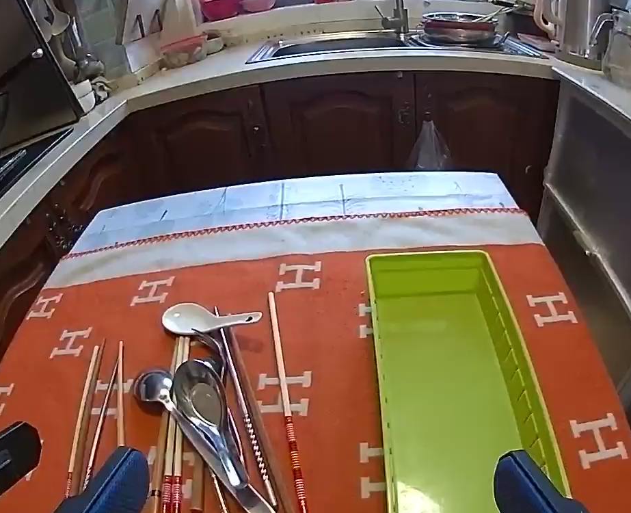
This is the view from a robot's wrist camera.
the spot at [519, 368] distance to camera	29.0 centimeters.
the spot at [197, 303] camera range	44.3 centimeters.
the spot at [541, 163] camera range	103.7 centimeters.
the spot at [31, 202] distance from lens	61.4 centimeters.
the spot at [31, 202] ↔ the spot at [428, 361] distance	68.5 centimeters.
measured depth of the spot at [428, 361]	34.4 centimeters.
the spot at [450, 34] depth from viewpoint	104.1 centimeters.
